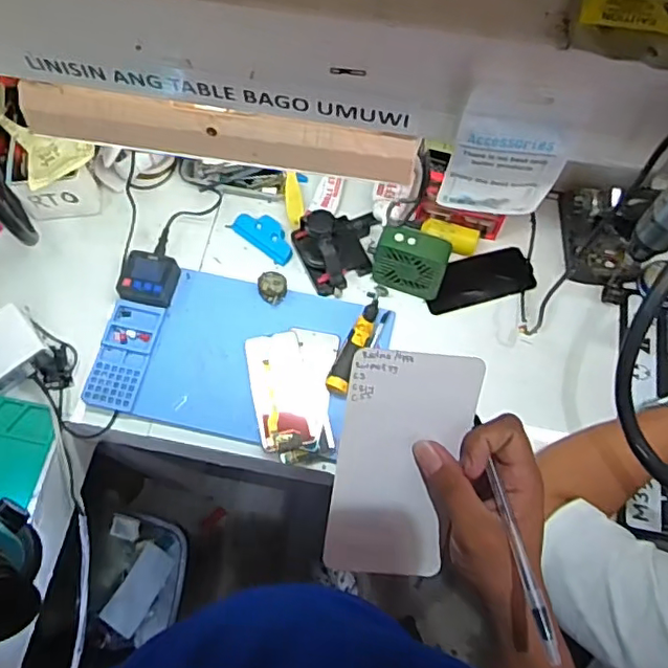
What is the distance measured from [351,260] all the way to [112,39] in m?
0.508

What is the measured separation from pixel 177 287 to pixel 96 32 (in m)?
0.474

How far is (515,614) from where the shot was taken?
404 mm

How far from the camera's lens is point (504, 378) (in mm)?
859

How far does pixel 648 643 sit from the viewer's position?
568 mm

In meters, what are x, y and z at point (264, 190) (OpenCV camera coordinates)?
(-0.105, -0.217, 0.918)

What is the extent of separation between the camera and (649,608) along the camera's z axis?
1.881 ft

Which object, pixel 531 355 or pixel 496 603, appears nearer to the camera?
pixel 496 603

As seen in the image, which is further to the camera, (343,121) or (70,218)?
(70,218)

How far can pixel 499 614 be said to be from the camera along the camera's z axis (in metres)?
0.412

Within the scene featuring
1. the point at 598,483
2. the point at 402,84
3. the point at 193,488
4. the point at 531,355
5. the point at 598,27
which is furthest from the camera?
the point at 193,488

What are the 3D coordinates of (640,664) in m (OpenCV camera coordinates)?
(0.291, 0.314, 0.580)

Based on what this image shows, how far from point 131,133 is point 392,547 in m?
0.369

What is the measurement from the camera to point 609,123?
0.388 metres

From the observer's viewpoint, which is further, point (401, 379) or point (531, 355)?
point (531, 355)

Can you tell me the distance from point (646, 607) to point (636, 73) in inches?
19.02

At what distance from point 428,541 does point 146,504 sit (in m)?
1.251

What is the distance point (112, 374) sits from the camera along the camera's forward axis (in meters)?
0.817

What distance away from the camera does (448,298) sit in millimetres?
858

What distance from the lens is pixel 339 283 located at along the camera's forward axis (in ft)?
2.782

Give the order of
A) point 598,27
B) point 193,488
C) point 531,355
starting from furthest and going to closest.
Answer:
point 193,488, point 531,355, point 598,27

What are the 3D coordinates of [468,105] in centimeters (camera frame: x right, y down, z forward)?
(8.6, -14.6, 38.8)

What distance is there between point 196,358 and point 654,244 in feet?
1.898
